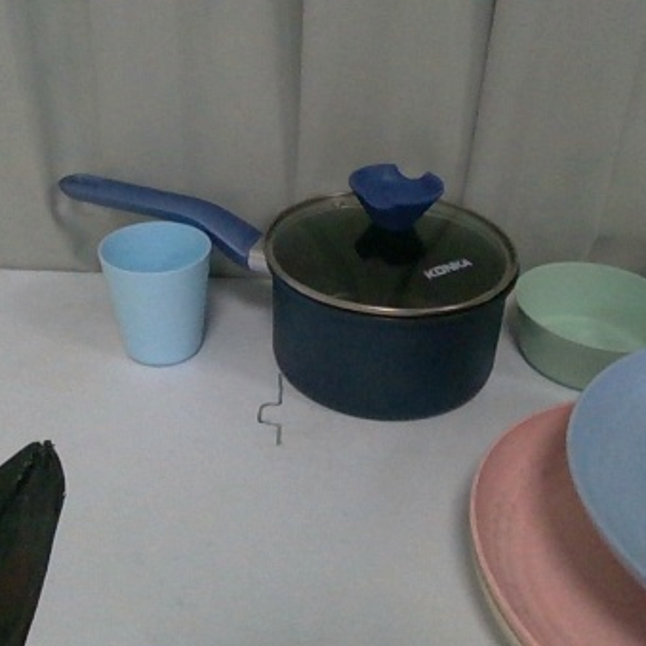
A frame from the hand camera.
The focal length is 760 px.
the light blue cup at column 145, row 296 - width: 6.3 centimeters.
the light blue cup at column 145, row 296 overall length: 10.3 centimeters.
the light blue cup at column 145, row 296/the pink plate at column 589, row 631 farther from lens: The light blue cup.
